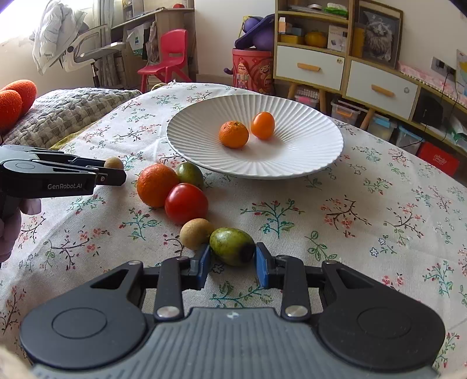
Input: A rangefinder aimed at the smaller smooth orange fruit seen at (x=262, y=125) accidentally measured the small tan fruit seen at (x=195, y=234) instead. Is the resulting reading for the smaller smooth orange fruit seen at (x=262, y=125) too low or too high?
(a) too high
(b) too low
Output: (b) too low
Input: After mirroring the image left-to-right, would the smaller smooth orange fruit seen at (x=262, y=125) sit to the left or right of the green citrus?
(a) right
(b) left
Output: (b) left
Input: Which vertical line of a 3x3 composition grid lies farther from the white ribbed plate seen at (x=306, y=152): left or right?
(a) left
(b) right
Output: (a) left
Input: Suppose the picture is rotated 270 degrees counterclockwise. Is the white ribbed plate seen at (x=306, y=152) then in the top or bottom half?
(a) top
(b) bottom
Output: (b) bottom
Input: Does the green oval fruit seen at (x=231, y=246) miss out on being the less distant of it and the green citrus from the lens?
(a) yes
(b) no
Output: (b) no
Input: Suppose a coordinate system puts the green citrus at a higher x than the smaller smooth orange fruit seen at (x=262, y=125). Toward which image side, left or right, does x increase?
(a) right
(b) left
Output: (b) left
